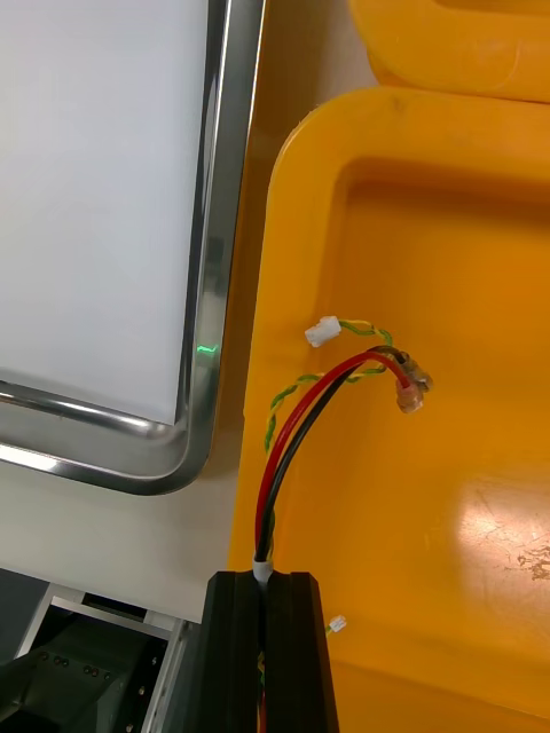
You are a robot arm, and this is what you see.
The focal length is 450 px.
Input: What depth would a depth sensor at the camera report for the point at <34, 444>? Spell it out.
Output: two hundred fourteen millimetres
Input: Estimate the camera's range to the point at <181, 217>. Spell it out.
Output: one hundred eighty-six millimetres
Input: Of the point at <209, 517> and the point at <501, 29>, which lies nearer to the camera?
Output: the point at <501, 29>
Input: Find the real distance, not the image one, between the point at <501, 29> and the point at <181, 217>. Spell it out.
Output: one hundred twenty-four millimetres
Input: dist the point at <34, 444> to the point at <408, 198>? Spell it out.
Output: one hundred ninety-seven millimetres
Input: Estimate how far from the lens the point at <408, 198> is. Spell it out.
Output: one hundred seventy millimetres
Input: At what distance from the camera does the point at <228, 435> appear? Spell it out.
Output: two hundred twenty-six millimetres
